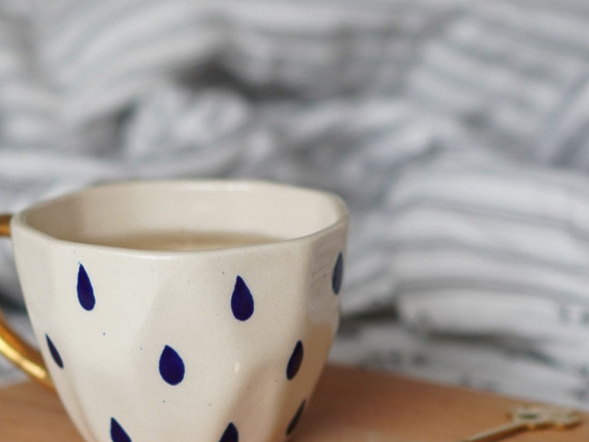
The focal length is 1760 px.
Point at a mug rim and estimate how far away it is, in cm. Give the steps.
Pixel: (186, 186)
Edge pixels: (11, 217), (349, 212)
Apparent size = √((349 - 11)² + (217 - 212)²) = 338 px
Actual size ≈ 10.5 cm
Distance = focal length · actual size / apparent size = 1760 · 10.5 / 338 = 54.7 cm
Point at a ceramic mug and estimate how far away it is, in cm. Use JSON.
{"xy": [171, 312], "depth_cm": 48.2}
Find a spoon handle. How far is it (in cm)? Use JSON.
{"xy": [495, 433], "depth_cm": 53.6}
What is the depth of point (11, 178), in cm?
72.6
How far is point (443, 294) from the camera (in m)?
0.667
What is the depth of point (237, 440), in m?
0.510
